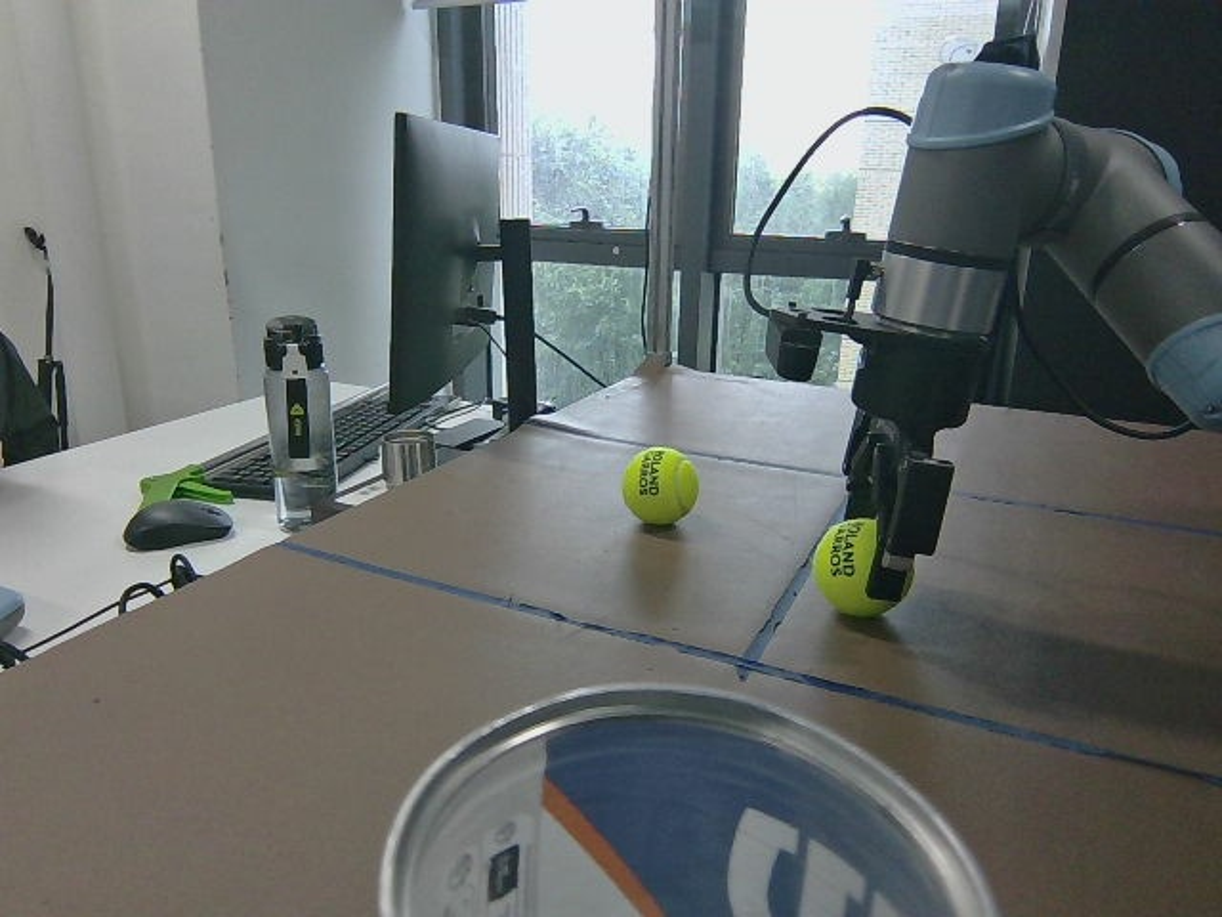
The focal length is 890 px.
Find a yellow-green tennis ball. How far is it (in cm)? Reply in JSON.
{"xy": [659, 476], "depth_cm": 77.1}
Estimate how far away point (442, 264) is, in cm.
114.1
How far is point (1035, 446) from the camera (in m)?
1.064
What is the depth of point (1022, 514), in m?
0.839
